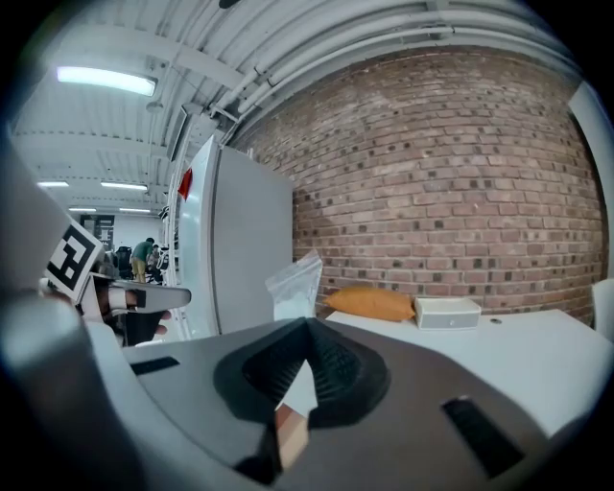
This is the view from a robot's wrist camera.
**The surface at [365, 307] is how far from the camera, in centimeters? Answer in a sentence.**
From the lens, the surface at [365, 307] is about 55.6 cm away.

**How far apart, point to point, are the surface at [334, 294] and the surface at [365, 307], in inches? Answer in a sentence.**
A straight line from the surface at [334, 294] to the surface at [365, 307] would be 5.9 in long.

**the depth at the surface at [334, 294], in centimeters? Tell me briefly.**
The surface at [334, 294] is at a depth of 64.7 cm.

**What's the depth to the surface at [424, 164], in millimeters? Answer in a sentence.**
The surface at [424, 164] lies at roughly 527 mm from the camera.

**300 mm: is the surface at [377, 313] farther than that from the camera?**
yes

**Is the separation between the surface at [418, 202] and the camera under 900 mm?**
yes

